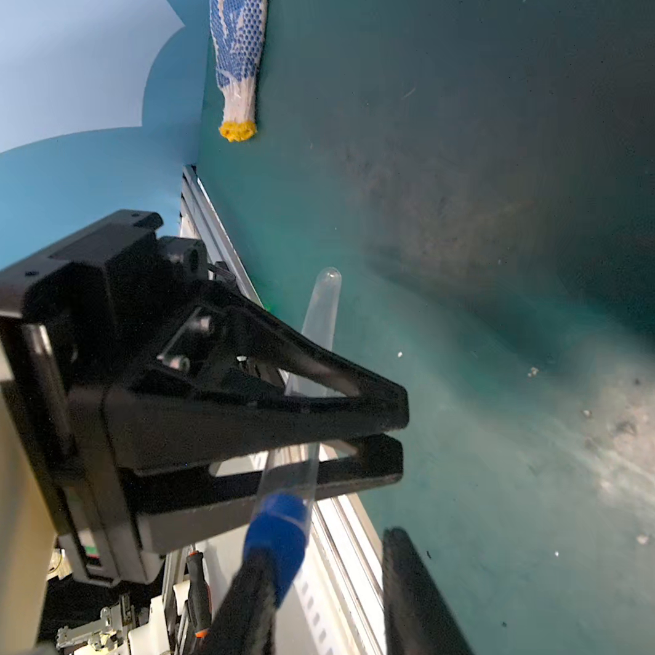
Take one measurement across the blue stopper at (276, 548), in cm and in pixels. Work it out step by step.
Actual size ≈ 1.3 cm
Edge pixels: (245, 541), (304, 555)
Size in pixels = sqrt((304 - 245)^2 + (555 - 541)^2) = 61 px
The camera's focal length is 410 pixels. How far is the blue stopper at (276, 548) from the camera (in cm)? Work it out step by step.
Distance = focal length * actual size / size in pixels = 410 * 1.3 / 61 = 8.7 cm
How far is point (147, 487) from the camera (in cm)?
11.4
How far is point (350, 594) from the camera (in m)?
0.268
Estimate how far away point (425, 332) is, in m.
0.198
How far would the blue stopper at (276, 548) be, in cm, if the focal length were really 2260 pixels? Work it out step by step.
Distance = focal length * actual size / size in pixels = 2260 * 1.3 / 61 = 48.2 cm
